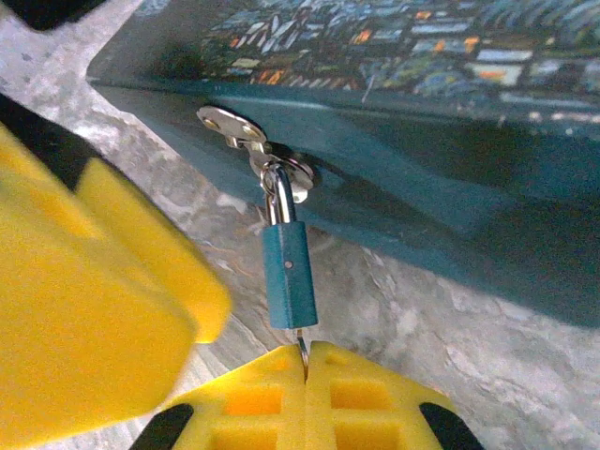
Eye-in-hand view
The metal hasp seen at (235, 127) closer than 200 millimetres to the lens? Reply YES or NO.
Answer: YES
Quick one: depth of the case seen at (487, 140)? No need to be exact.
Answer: The camera depth at the case seen at (487, 140) is 50 millimetres.
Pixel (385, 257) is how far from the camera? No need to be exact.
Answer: The estimated depth of pixel (385, 257) from the camera is 128 millimetres.
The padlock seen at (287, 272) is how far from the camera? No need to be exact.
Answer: The padlock seen at (287, 272) appears at a camera distance of 86 millimetres.
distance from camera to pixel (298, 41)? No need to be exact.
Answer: Pixel (298, 41) is at a depth of 73 millimetres.
